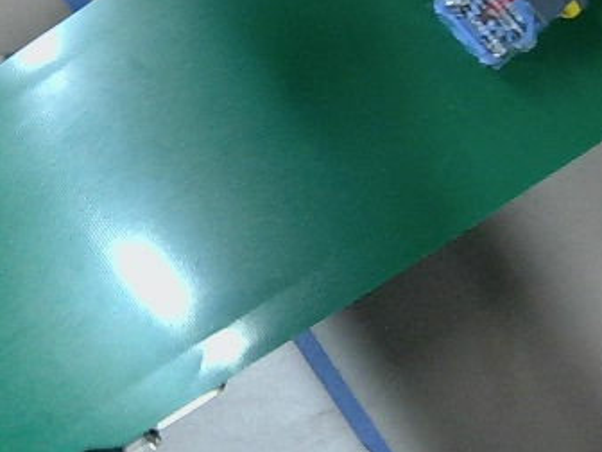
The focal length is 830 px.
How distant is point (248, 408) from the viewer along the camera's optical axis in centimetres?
41.8

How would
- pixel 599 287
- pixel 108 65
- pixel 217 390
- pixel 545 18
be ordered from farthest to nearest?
pixel 599 287, pixel 217 390, pixel 108 65, pixel 545 18

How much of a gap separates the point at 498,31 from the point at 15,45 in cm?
22.4

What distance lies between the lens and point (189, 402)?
0.340 meters

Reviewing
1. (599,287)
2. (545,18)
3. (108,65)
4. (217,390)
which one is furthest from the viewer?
(599,287)

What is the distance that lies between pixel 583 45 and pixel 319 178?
4.38 inches

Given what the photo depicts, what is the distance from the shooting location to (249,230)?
1.061 feet

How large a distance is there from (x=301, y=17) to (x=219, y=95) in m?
0.043

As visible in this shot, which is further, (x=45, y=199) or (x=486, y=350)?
(x=486, y=350)

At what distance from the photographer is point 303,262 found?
12.83 inches

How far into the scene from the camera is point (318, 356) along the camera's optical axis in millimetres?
411

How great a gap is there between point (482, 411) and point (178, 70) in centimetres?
22.9

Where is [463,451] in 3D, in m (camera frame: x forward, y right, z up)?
(0.421, 0.081, -0.111)

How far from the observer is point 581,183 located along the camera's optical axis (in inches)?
15.38

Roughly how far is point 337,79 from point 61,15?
0.486 ft

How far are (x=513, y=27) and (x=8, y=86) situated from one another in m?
0.188

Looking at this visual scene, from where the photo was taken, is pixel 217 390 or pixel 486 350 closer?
pixel 217 390

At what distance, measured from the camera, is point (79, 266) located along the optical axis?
328 millimetres

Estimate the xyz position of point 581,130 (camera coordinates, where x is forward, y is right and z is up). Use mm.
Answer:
(312, 107, 37)

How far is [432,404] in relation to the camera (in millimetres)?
416

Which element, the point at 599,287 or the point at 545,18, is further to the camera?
the point at 599,287

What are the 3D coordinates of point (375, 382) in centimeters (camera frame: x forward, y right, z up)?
(41.4, 3.7, -7.6)

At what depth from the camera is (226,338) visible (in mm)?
333
